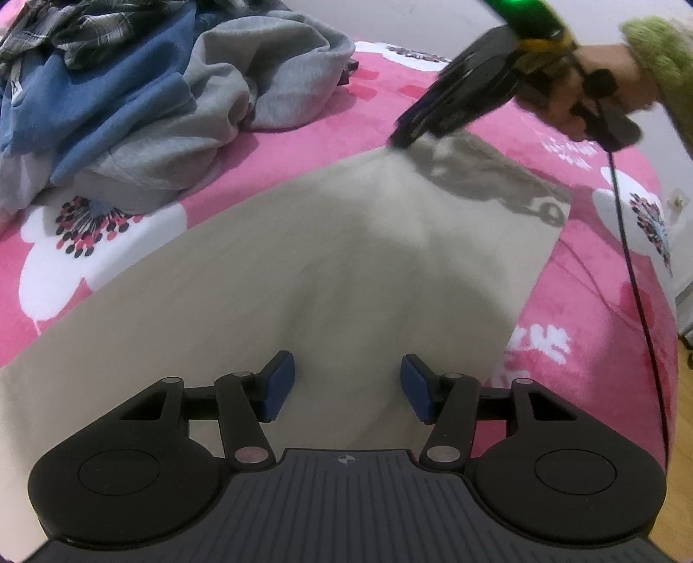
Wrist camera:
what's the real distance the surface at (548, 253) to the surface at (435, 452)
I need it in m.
about 0.207m

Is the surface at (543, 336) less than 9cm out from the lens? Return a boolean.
false

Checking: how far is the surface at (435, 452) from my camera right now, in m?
about 0.062m

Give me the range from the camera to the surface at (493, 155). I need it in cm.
about 28.1cm

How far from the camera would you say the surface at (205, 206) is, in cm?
about 22.9cm

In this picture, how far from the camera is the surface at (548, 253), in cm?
about 21.0cm

